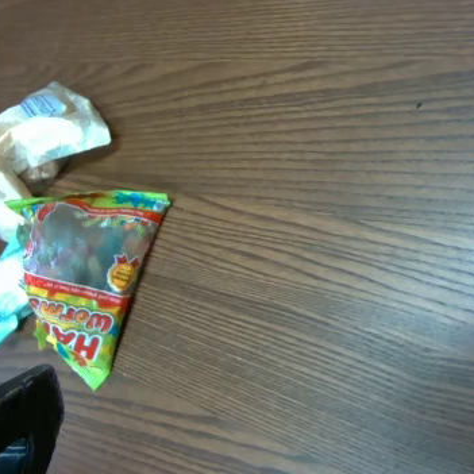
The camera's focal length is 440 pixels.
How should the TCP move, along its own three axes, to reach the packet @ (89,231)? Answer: 15.2 centimetres left; 8.2 centimetres down; 25.7 centimetres forward
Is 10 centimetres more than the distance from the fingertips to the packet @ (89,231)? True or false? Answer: False
